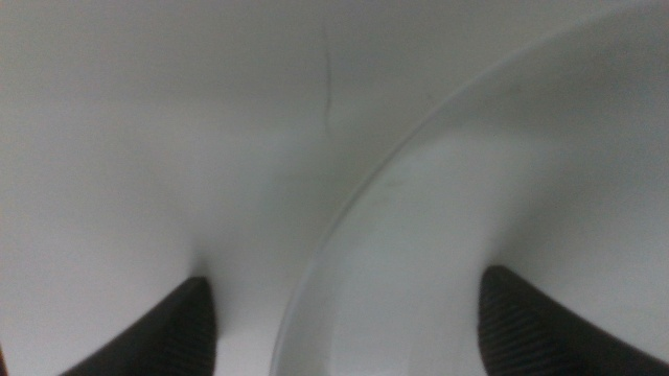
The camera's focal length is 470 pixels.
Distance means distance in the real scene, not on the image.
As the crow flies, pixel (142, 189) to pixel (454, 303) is 7.6 cm.
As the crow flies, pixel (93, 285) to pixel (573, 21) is 11.8 cm.
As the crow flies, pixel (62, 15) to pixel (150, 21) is 1.7 cm.
